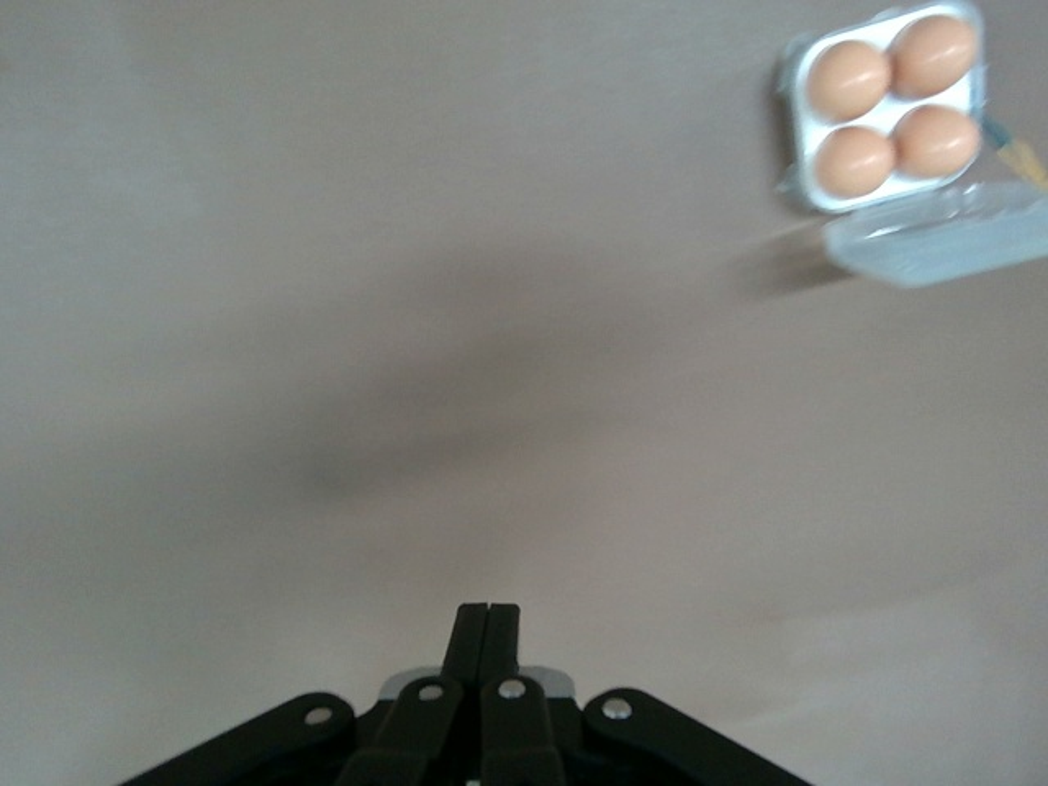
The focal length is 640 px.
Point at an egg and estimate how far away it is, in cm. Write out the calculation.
Position in the image: (849, 81)
Edge pixels: (808, 81), (889, 81)
Span in pixels = 889 - 808 = 81 px
True span ≈ 4.4 cm
Depth = focal length · true span / span in pixels = 640 · 4.4 / 81 = 34.8 cm
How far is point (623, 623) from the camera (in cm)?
55.4
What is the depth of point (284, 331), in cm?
45.6
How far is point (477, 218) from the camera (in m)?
0.422
